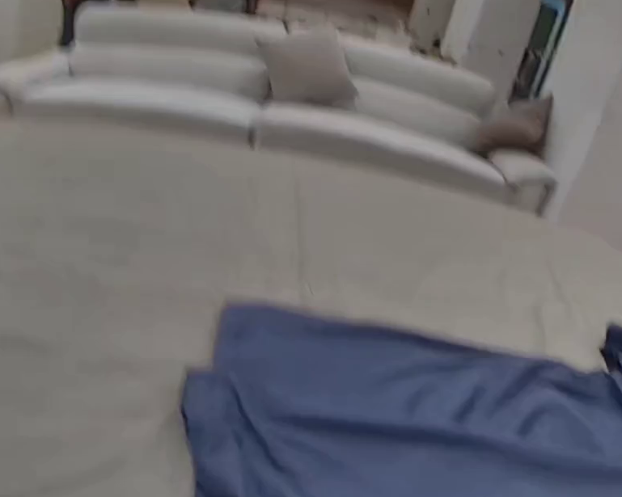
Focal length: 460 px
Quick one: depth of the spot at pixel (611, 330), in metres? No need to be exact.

0.58

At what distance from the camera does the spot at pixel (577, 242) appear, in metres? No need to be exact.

1.05

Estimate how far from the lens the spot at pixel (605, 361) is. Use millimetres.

561

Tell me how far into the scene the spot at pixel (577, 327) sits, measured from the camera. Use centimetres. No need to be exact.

63

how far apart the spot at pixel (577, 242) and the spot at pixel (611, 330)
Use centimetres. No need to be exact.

54

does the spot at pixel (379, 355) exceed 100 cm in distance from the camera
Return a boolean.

False

